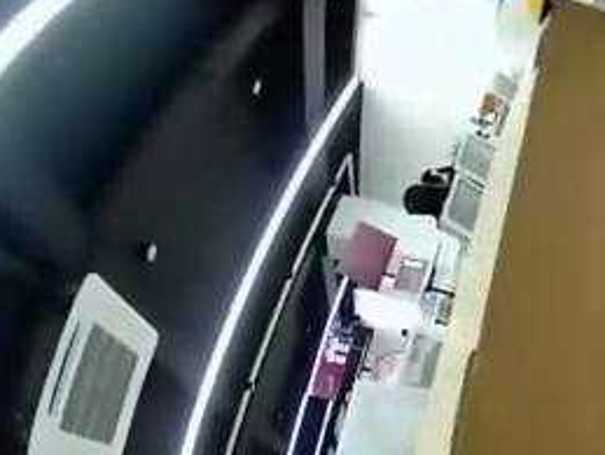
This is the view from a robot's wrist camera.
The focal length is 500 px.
camera depth of the spot at (x=197, y=38) = 10.0ft.
depth diff the spot at (x=426, y=122) - the spot at (x=561, y=215) = 18.3ft.
the spot at (x=381, y=309) or the spot at (x=113, y=264) in front = The spot at (x=113, y=264).
